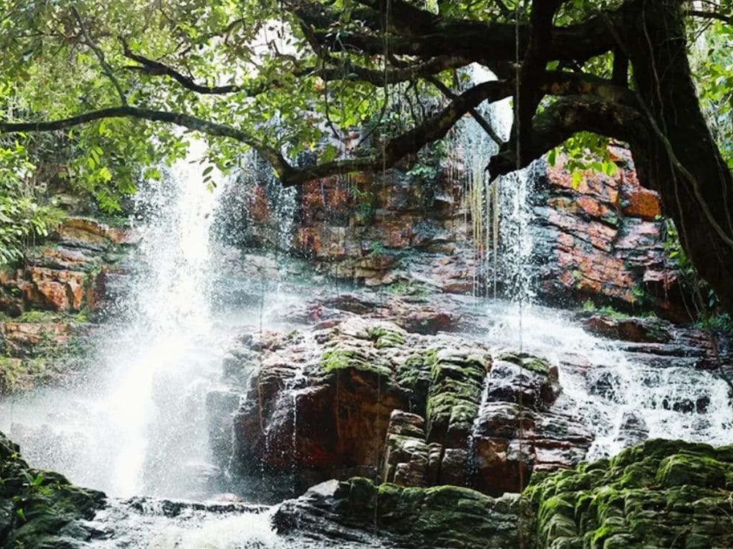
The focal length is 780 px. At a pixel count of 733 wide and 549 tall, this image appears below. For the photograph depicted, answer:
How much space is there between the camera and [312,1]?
252 inches

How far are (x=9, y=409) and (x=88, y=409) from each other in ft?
4.38

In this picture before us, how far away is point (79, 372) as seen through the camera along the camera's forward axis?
1501cm

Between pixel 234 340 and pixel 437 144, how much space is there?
23.3 ft

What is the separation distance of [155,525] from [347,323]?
592 cm

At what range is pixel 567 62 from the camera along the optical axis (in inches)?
223

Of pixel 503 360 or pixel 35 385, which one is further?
pixel 35 385

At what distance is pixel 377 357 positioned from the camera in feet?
36.8

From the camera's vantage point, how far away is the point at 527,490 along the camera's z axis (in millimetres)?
6223

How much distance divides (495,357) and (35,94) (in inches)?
268

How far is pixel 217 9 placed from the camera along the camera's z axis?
6.69 meters

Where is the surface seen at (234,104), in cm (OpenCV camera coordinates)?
(-182, -234, 1072)

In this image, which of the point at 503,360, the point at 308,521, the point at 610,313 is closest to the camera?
the point at 308,521

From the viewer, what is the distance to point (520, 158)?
16.0 feet

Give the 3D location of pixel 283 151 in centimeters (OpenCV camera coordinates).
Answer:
(-177, -263, 1660)

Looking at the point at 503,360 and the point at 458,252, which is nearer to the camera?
the point at 503,360

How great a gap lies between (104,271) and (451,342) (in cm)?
828

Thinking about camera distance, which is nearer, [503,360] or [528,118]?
[528,118]

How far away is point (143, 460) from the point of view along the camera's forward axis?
13.3 metres

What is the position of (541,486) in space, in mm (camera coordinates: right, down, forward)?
(1343, 1632, 6053)

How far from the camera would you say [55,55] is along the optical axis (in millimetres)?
6673

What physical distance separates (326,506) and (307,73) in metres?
3.88

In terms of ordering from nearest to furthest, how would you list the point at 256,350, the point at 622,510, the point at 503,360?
the point at 622,510 < the point at 503,360 < the point at 256,350
